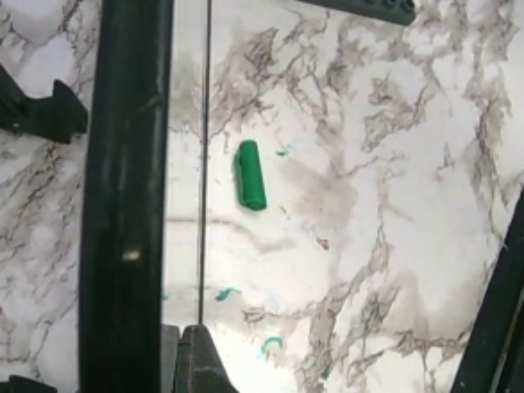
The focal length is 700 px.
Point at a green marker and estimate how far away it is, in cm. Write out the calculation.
Location: (249, 174)
Edges: (242, 141), (254, 210)
Size in pixels = sqrt((254 - 242)^2 + (210 - 141)^2) = 70 px
Actual size ≈ 4.2 cm
Distance from the camera = focal length * actual size / size in pixels = 700 * 4.2 / 70 = 42.0 cm
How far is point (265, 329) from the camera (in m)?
0.373
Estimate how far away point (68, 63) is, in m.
0.390
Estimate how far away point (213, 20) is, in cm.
44.4
